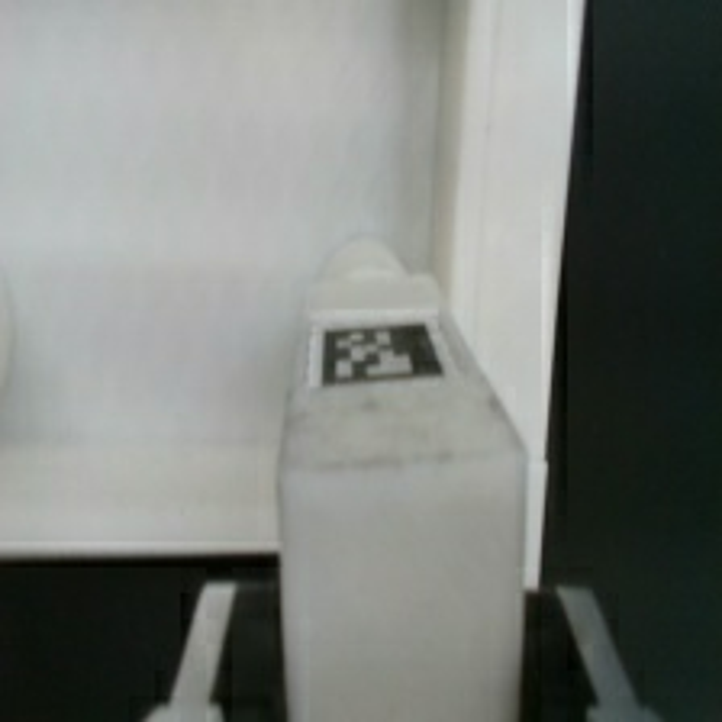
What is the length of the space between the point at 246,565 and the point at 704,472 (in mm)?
152

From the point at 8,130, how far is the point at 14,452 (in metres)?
0.05

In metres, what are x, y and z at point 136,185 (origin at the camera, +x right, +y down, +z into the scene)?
(-0.064, -0.027, 0.142)

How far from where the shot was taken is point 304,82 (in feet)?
0.47

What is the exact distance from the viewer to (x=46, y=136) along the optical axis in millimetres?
138

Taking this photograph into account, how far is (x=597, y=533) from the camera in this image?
0.17 meters

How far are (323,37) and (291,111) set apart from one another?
0.01m

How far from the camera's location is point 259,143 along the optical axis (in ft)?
0.47

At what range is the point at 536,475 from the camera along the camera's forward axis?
0.13 meters

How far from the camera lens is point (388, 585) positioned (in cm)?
6.3

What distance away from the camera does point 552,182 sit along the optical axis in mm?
124

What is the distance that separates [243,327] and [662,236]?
0.13m

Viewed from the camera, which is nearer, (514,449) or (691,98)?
(514,449)

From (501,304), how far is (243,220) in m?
0.07

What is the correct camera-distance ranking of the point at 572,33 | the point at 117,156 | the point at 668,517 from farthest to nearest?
1. the point at 668,517
2. the point at 117,156
3. the point at 572,33

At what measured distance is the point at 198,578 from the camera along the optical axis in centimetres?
16.1

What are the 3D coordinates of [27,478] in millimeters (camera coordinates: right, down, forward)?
(-90, 18, 136)

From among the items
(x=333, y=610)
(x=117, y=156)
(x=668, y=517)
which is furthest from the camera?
(x=668, y=517)

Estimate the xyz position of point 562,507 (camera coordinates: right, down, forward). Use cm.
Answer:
(6.5, 2.8, 16.8)

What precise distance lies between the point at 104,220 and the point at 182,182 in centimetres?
2.2

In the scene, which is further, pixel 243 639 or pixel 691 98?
pixel 691 98

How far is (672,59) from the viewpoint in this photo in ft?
0.49

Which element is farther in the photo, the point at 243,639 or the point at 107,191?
the point at 107,191
